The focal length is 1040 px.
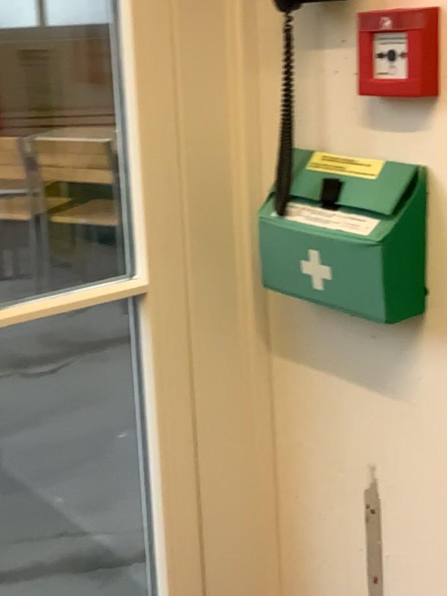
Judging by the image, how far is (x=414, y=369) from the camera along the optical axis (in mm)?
1751

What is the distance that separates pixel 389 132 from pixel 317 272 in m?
0.26

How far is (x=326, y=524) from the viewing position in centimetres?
204

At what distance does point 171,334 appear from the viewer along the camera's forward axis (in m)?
1.96

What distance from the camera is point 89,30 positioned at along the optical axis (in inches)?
88.3

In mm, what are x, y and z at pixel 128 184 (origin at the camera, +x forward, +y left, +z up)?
(1829, 170, 201)

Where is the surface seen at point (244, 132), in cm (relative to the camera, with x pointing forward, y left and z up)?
(193, -4, 31)

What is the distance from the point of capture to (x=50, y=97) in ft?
8.93

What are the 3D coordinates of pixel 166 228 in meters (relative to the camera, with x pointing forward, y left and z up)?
(1.89, 0.10, 0.13)

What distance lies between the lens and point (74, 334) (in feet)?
8.30

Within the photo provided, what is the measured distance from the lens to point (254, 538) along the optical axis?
2135 millimetres

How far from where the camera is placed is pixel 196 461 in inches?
81.4

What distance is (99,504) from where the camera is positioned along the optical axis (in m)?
2.92
